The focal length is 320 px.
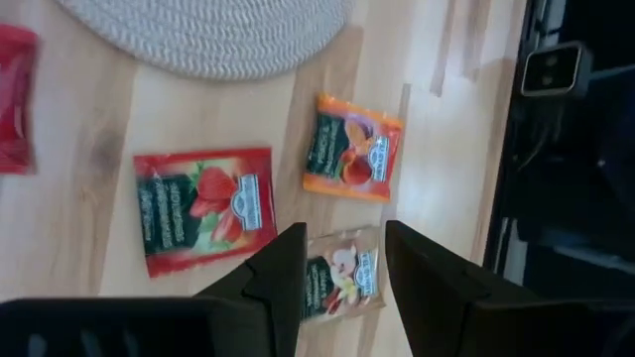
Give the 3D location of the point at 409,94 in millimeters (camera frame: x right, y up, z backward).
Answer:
(71, 70, -253)

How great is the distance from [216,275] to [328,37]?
6.44 inches

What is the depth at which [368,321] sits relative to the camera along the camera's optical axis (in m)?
0.250

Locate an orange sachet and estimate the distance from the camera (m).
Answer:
[353,160], 0.229 m

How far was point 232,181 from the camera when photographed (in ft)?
0.611

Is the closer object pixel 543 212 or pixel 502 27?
pixel 502 27

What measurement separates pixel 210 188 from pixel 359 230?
11.2 cm

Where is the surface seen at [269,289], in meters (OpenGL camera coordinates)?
(-0.010, -0.021, -0.063)

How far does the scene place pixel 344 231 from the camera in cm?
23.1

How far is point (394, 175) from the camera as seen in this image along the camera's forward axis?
25.2 centimetres

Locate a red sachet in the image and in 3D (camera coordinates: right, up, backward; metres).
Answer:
(201, 206), at (-0.065, -0.013, -0.179)

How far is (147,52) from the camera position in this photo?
0.157 m

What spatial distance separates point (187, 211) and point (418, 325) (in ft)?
0.450

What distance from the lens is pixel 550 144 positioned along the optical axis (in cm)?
34.6

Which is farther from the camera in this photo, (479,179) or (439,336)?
(479,179)

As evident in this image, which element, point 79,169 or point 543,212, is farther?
point 543,212

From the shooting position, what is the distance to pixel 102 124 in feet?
0.511

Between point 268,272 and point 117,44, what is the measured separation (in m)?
0.146

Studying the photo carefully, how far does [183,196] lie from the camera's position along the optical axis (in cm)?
17.4

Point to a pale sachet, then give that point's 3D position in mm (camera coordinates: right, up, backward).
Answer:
[340,281], at (15, -70, -230)
